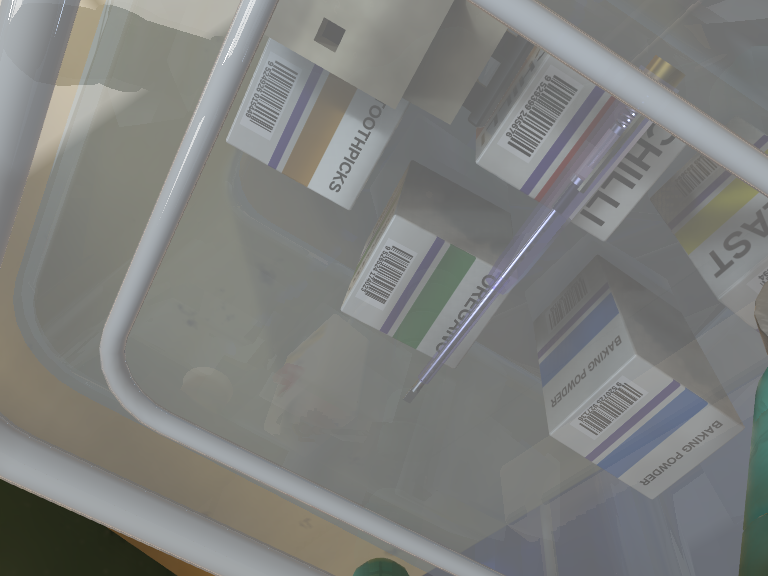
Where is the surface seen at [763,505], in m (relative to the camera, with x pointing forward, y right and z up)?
(0.060, 0.035, -0.020)

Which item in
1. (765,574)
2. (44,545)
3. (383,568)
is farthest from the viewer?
(44,545)

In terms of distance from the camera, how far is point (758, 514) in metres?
0.061

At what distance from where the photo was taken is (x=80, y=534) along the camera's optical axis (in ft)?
1.656

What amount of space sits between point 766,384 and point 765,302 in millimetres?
10

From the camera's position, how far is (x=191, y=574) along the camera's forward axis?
1.430ft

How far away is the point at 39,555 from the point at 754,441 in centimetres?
53.0

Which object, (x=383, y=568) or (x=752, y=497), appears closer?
(x=752, y=497)

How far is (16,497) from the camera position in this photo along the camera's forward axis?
0.488m

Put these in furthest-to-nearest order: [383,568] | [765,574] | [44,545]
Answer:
1. [44,545]
2. [383,568]
3. [765,574]

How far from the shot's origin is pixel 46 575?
1.538 feet

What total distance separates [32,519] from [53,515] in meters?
0.016

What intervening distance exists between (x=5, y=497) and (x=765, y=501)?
545 mm

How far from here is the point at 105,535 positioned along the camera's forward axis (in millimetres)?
518

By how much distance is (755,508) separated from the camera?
0.201 feet

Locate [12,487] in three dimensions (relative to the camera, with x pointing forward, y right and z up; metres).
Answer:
(0.491, -0.280, -0.150)

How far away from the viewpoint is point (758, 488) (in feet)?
0.203

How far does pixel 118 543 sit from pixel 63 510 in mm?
51

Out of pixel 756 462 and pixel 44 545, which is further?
pixel 44 545

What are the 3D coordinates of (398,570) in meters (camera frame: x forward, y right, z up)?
(0.177, 0.004, -0.077)

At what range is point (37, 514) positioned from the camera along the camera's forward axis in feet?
1.612

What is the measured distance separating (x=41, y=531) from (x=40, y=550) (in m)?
0.014
